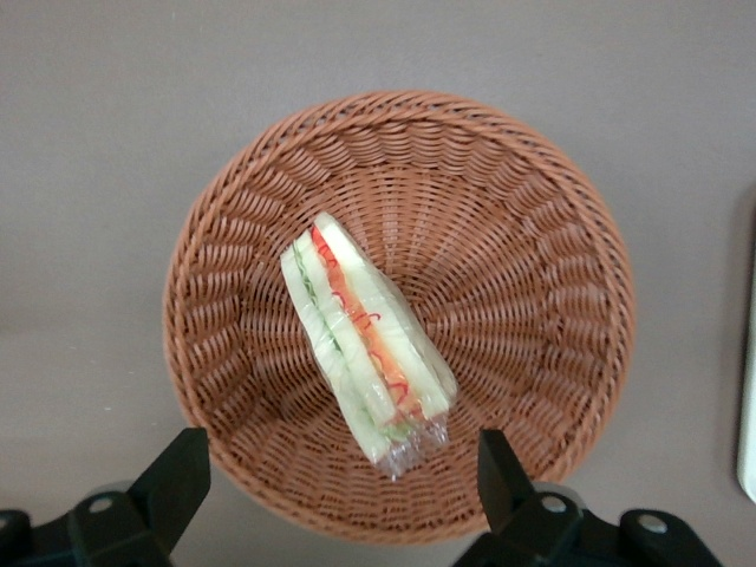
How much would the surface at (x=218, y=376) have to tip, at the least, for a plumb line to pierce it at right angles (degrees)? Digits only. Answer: 61
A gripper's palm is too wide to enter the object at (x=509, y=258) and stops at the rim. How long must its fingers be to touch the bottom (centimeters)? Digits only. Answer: 4.6
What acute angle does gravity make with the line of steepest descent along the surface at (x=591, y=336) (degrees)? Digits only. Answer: 31
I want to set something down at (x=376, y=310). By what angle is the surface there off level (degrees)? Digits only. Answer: 43
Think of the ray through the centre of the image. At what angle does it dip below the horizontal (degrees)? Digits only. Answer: 80
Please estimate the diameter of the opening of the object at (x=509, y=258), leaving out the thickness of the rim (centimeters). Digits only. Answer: 27.3
